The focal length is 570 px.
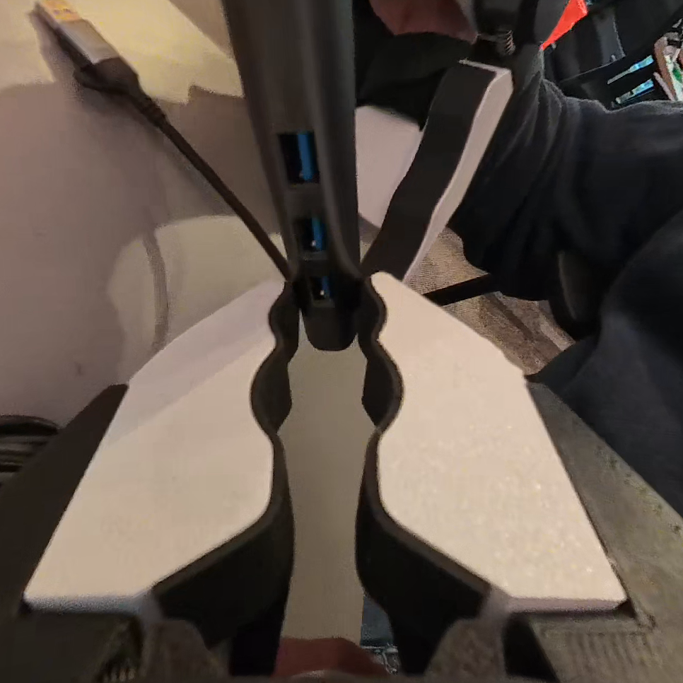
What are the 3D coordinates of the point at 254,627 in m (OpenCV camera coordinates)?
(-0.031, 0.098, 0.198)

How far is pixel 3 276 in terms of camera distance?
0.17 meters

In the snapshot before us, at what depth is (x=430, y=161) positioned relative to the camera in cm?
18.0

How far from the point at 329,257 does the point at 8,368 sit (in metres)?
0.12

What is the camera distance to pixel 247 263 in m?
0.25

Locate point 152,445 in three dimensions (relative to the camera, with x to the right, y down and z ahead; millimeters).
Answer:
(-28, 15, 82)

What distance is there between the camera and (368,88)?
0.19 m

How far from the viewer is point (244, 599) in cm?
7.2

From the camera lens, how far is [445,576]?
0.216 ft

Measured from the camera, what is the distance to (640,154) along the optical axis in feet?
1.21

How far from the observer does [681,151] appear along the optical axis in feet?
1.16

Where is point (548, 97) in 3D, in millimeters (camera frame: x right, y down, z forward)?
(132, -160, 370)

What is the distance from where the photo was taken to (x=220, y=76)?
0.28m
